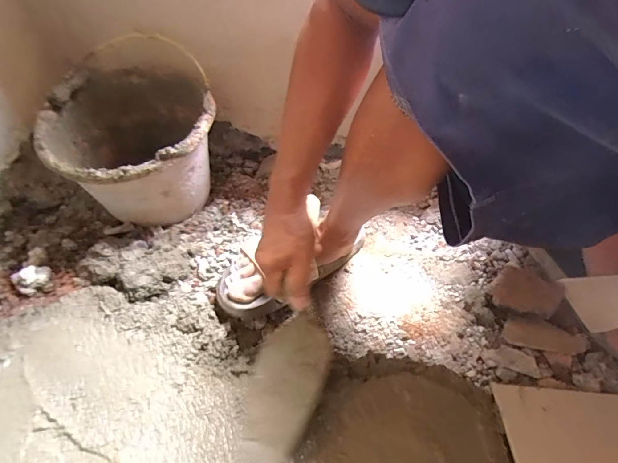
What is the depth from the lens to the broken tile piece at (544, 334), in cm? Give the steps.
Edge pixels: (502, 329), (587, 344)
Physical size parallel to the image plane ~ 11.8 cm
Apparent size = sqrt((587 - 502)**2 + (344 - 329)**2) = 86 px
Focal length ~ 340 px
Depth = focal length * physical size / apparent size = 340 * 11.8 / 86 = 46.7 cm
